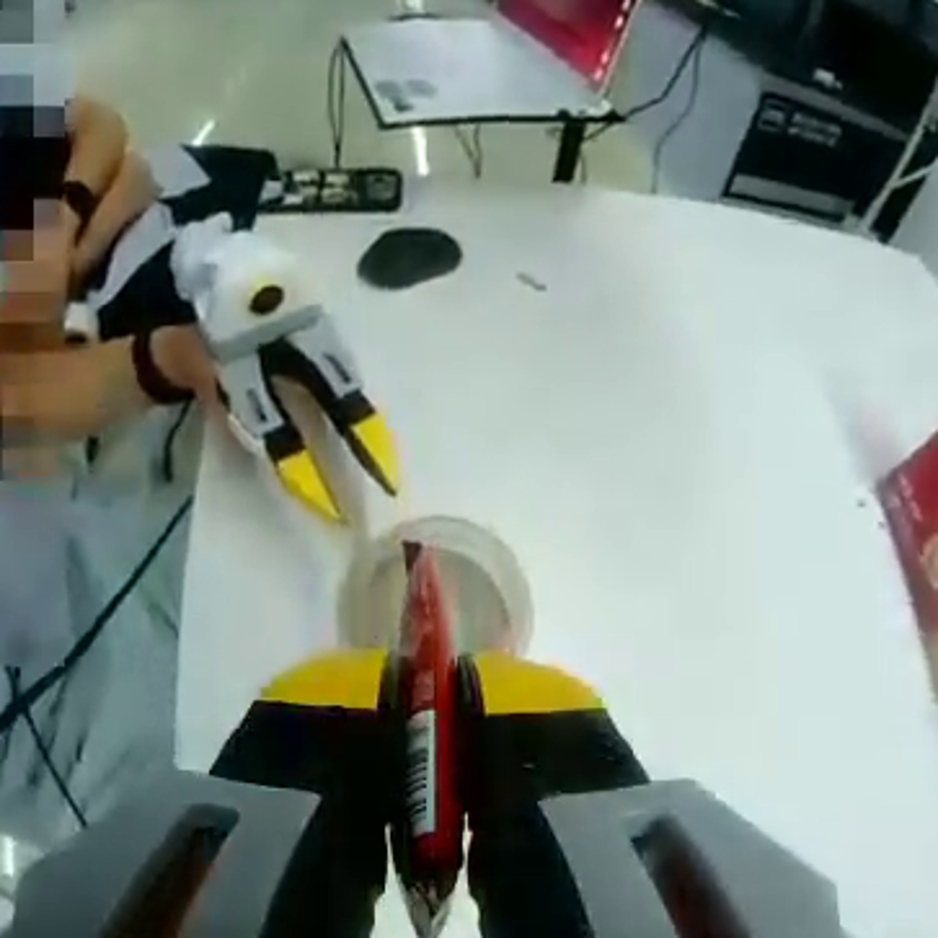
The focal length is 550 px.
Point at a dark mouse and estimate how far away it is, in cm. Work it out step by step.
Pixel: (406, 257)
Endpoints: (360, 258), (461, 258)
Size in pixels = 461 - 360 = 101 px
Physical size ~ 9.8 cm
Depth = focal length * physical size / size in pixels = 550 * 9.8 / 101 = 53.4 cm
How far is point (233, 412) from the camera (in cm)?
32.2
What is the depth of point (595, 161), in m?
2.22
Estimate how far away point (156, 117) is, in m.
2.20
